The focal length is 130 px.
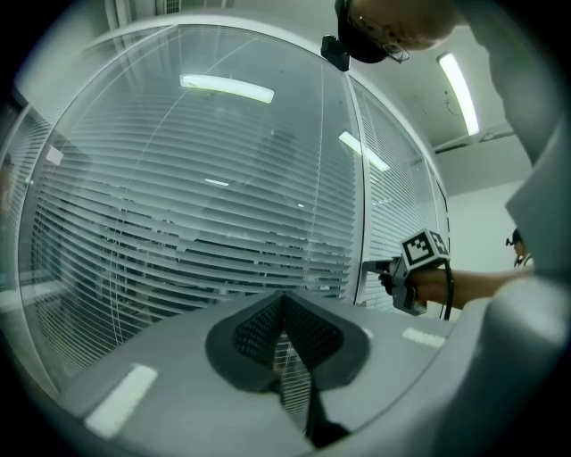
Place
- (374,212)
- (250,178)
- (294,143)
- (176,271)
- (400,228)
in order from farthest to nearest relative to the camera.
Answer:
(400,228), (374,212), (294,143), (250,178), (176,271)

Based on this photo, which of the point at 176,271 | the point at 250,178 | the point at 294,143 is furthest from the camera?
the point at 294,143

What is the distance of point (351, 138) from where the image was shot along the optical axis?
0.421 meters

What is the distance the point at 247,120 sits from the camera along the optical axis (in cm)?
28.1

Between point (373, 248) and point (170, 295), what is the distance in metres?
0.551

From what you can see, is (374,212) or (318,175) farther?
(374,212)

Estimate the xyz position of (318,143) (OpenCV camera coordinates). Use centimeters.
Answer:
(9.6, -24.9, 35.7)

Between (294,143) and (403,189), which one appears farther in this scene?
(403,189)

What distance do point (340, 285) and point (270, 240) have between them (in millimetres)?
226

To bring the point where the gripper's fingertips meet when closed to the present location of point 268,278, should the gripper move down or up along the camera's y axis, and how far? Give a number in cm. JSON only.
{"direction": "down", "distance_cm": 5.2}

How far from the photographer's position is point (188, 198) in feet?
0.728

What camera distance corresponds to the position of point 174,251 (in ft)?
0.669

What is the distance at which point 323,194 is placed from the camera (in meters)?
0.339

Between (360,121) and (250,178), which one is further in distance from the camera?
(360,121)

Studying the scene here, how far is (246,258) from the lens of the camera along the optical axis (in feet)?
0.832

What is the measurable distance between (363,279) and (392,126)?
41.23 inches

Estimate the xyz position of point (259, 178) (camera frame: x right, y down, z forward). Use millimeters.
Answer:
(-59, -106, 279)

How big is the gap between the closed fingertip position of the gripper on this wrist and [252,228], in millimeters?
179

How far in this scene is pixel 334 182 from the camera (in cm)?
35.9

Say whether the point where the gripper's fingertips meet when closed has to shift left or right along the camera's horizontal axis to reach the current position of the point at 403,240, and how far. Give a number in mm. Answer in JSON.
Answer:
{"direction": "right", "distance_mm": 230}

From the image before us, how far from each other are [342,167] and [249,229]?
33.3 centimetres

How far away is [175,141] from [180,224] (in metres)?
0.188

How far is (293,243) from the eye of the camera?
0.965 ft

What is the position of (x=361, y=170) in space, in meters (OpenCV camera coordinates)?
(0.260, -0.197, 0.409)

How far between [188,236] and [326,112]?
57.5cm

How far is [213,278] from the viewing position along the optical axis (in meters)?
0.226

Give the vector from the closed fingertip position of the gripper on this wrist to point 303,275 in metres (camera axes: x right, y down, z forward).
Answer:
(0.032, 0.057, 0.186)
